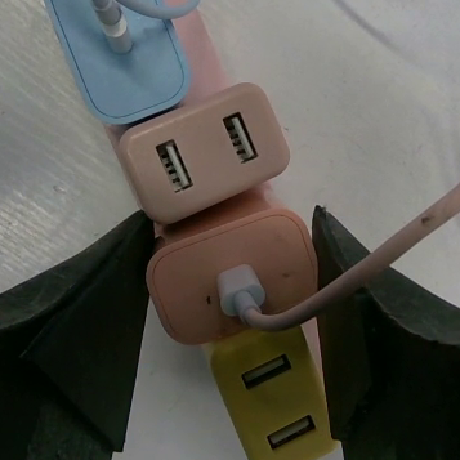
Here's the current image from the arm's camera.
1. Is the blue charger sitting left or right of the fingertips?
Pretty sure it's left.
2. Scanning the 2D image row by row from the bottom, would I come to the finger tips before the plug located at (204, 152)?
Yes.
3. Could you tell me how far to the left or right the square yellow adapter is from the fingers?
From here, 0.009 m to the right.
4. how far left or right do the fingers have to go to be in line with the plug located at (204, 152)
My estimate is 0.006 m to the left.
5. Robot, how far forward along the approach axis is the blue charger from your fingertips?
Estimated 0.013 m.
